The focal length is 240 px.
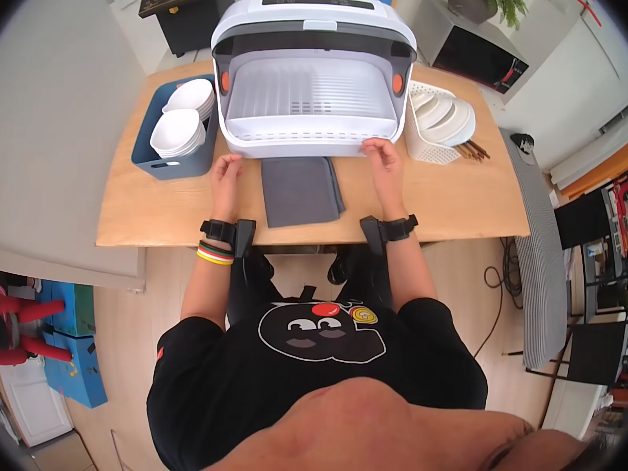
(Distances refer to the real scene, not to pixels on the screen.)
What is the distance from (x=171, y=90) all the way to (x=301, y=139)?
35.3cm

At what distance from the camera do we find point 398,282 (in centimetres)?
40.0

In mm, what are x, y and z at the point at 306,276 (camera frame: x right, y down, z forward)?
(-40, 209, 1231)

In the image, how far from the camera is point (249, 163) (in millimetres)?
465

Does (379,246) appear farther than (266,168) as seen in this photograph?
No

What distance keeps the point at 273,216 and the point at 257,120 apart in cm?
21.0

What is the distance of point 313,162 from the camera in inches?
18.66

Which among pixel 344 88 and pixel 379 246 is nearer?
pixel 379 246

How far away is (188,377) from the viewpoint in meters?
0.195

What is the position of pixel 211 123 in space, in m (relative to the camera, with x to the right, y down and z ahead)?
(-0.214, -0.235, 0.435)

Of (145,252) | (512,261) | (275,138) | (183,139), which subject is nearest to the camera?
(183,139)

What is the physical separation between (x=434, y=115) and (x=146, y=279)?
1.566m

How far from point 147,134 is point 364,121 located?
18.32 inches

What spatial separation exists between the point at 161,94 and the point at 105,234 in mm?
381

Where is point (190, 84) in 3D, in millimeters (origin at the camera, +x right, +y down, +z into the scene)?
(-295, -360, 435)

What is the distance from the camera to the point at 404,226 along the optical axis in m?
0.383

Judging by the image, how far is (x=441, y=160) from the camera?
498mm

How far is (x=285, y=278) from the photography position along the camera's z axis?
1.211 meters

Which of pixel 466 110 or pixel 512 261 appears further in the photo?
pixel 512 261

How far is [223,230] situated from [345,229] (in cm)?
22.9

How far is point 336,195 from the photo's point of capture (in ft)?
1.512

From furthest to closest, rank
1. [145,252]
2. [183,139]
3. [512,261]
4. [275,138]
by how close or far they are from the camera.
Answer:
[512,261]
[145,252]
[275,138]
[183,139]

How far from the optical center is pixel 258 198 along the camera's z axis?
18.24 inches
